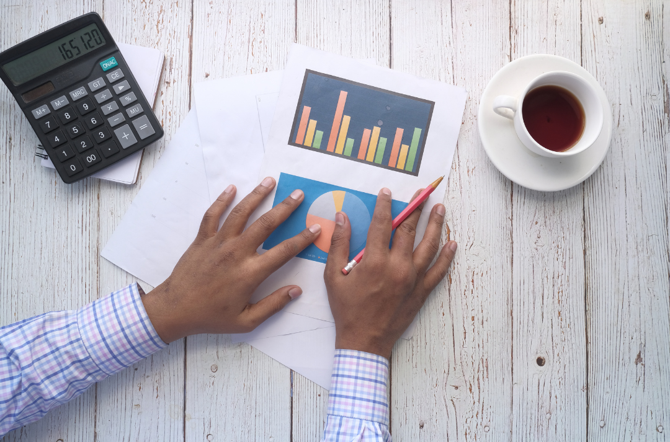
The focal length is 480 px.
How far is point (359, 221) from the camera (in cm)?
56.2
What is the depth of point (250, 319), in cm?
54.0
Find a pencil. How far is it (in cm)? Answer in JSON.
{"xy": [399, 219], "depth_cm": 54.8}
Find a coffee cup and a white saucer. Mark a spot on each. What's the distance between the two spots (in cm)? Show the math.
Coffee cup: pixel (577, 92), depth ≈ 51.7 cm
White saucer: pixel (516, 150), depth ≈ 54.1 cm
Gap in the image plane ≈ 8.3 cm
Depth gap = 54.1 − 51.7 = 2.4 cm
Distance = √(gap in the image plane² + depth gap²) = √(8.3² + 2.4²) = 8.6 cm
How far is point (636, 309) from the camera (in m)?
0.570
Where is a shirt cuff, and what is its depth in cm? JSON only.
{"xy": [118, 330], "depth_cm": 53.3}
